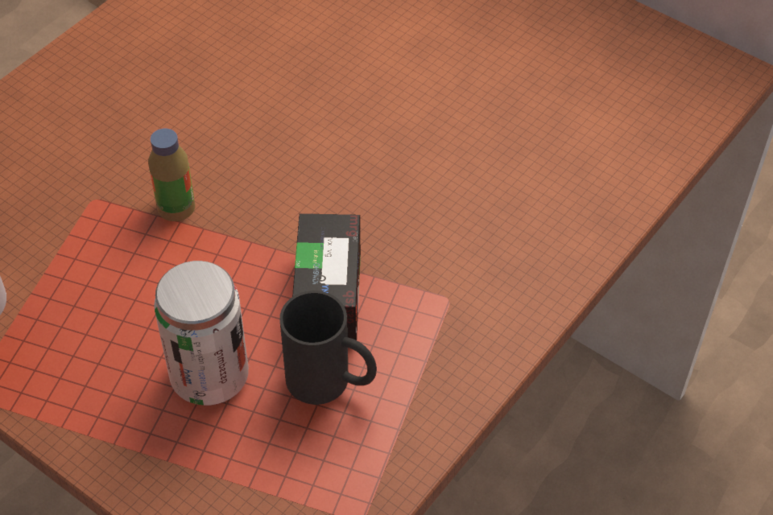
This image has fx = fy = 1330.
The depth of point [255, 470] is 4 feet.
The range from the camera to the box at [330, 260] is 5 feet.
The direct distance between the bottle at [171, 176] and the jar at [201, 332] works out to 1 foot.
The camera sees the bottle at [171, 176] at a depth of 5 feet.
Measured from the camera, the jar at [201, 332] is 4 feet away.
